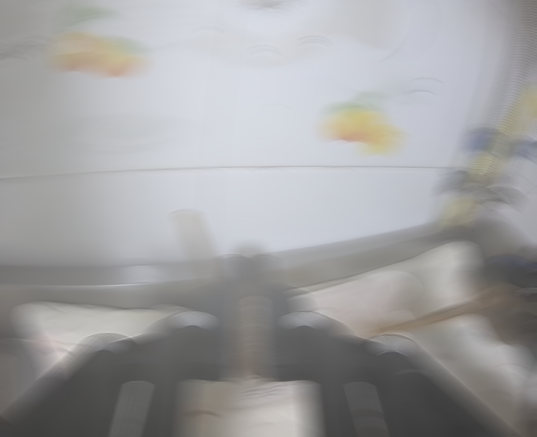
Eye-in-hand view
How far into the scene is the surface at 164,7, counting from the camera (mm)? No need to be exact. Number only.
136

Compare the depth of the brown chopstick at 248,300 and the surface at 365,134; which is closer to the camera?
brown chopstick at 248,300

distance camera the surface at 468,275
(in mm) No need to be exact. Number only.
501

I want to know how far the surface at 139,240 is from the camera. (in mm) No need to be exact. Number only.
247

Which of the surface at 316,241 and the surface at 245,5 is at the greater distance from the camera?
surface at 316,241

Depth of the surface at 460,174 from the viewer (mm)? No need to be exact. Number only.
365

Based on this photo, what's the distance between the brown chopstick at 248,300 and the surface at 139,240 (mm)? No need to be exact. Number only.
171

